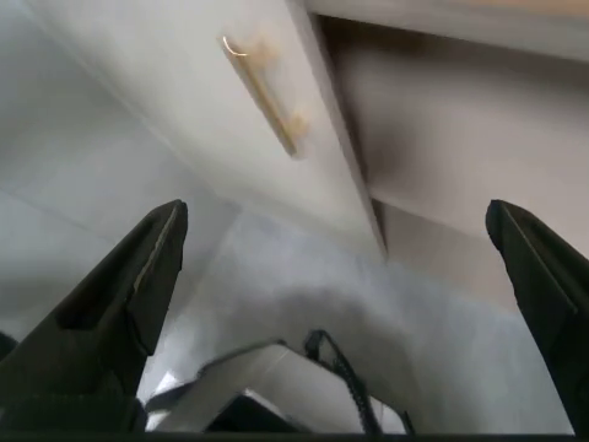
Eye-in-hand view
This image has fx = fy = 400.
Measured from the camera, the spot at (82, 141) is 600 mm away.
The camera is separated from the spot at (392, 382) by 815 mm.
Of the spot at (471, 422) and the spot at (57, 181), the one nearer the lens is the spot at (57, 181).
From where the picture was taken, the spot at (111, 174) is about 663 mm away.
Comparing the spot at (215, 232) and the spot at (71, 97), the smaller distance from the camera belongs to the spot at (71, 97).
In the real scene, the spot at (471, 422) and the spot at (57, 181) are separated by 819 mm, point to point.
